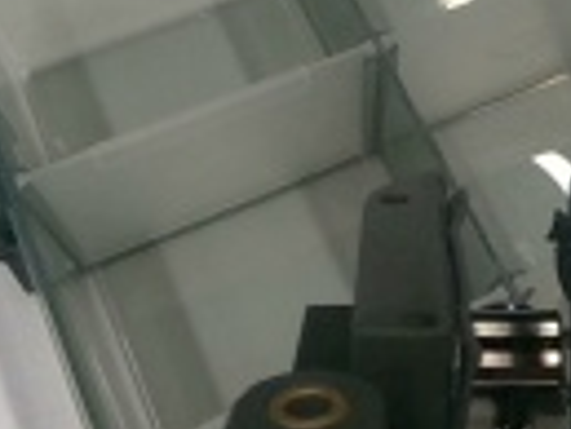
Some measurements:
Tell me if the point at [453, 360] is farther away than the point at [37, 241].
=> nope
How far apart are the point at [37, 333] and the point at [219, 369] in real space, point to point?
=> Somewhere around 3.6 cm.
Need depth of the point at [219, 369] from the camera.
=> Its depth is about 18.6 cm.
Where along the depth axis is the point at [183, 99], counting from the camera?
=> Looks like 20.8 cm.
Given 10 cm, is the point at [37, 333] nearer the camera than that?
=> nope
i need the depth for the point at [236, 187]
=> It's roughly 19.0 cm from the lens.
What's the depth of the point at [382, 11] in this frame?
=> Estimated at 21.4 cm.
